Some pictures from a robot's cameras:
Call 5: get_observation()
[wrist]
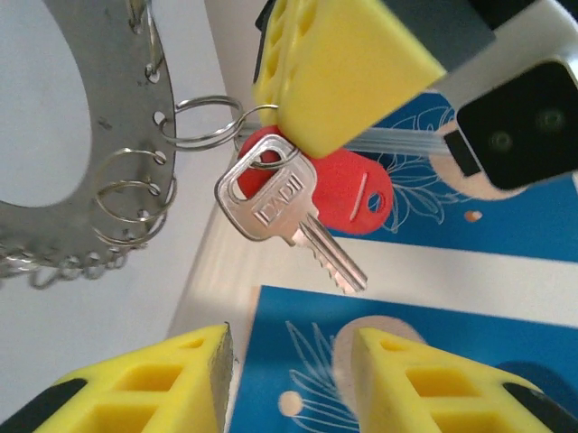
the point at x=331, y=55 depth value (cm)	8.0
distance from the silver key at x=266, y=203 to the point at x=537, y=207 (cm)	81.8
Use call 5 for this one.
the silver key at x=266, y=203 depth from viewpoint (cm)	9.2
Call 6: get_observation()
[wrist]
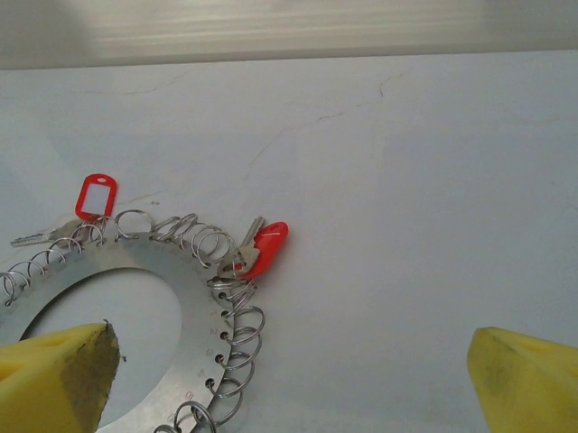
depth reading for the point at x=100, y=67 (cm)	42.5
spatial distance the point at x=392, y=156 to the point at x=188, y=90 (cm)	22.2
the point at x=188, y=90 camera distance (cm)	36.2
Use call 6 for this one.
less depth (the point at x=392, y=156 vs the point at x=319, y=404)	point at x=319, y=404
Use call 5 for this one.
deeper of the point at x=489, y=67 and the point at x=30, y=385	point at x=30, y=385
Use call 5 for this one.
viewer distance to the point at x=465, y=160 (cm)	15.6
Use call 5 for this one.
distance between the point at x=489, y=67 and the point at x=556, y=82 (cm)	2.2
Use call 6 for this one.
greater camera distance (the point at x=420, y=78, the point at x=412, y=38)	point at x=412, y=38
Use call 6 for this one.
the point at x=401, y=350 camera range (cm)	16.7
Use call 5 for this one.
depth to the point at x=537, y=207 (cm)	72.3
